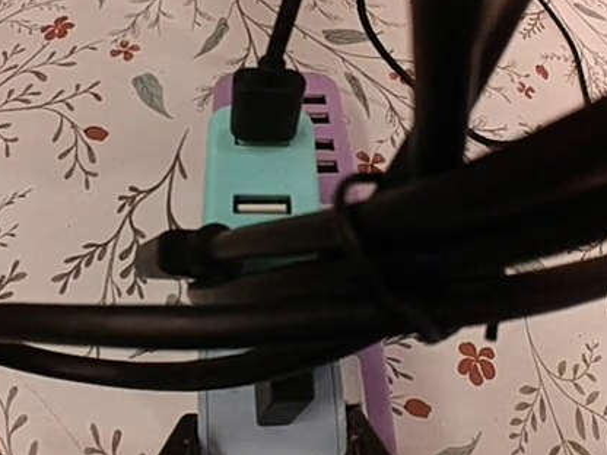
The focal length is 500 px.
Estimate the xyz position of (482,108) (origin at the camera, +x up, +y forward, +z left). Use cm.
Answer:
(5.9, 23.9, -9.2)

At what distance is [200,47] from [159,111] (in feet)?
0.15

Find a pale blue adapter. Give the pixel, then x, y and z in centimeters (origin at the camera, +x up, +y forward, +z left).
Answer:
(272, 438), at (-4.0, 8.8, 0.5)

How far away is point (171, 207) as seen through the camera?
7.36 inches

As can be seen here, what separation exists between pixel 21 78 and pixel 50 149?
0.05 metres

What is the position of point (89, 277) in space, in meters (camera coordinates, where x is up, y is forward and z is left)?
(-0.019, 0.168, 0.077)

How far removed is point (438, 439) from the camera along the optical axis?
158mm

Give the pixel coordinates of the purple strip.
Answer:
(375,404)

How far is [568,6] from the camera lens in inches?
12.29

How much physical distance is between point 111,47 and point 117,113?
0.05 meters

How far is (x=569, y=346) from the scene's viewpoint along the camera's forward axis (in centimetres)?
18.1

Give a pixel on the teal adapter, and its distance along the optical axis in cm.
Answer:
(258, 175), 10.7 cm

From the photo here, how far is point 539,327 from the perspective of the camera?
184 mm

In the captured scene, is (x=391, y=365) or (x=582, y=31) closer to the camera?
(x=391, y=365)

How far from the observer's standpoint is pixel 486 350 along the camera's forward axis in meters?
0.18

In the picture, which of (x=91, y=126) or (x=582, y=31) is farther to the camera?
(x=582, y=31)

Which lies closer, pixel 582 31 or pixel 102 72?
pixel 102 72

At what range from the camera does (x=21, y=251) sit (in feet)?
0.55

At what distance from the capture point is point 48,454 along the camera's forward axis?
0.14m

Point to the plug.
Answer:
[180, 254]

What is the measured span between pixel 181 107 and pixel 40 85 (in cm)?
7.3
